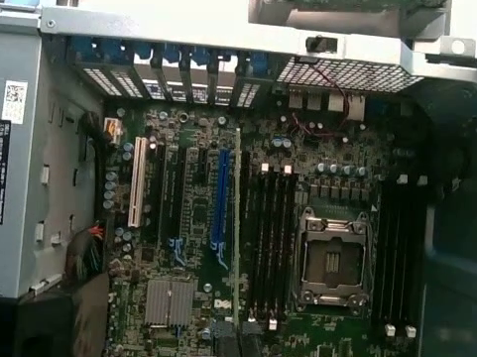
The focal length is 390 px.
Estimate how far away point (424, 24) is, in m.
0.401
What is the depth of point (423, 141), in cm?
39.3
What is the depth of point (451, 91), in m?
0.296
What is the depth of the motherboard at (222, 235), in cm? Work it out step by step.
True size ≈ 31.2 cm
Endpoints: (105, 231), (421, 242)
Size in pixels = √((421 − 105)² + (242 − 231)²) = 316 px
Depth = focal length × true size ÷ size in pixels = 390 × 31.2 ÷ 316 = 38.5 cm
